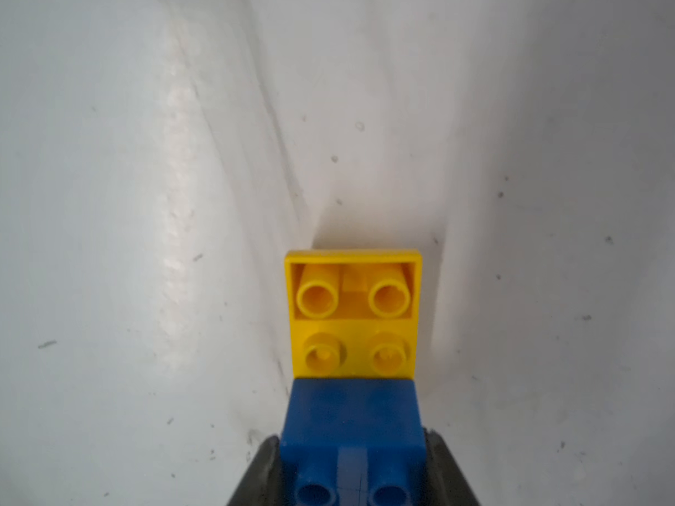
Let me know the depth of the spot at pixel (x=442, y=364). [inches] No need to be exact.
The depth is 5 inches.
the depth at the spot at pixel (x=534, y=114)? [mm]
97 millimetres or so.
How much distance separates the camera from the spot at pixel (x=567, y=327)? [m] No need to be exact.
Maybe 0.12 metres.
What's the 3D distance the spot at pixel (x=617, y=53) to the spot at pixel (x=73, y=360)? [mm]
Looks like 174 millimetres.
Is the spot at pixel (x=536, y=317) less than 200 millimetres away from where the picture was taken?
yep
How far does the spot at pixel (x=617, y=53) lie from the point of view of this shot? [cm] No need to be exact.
It's roughly 9 centimetres from the lens.
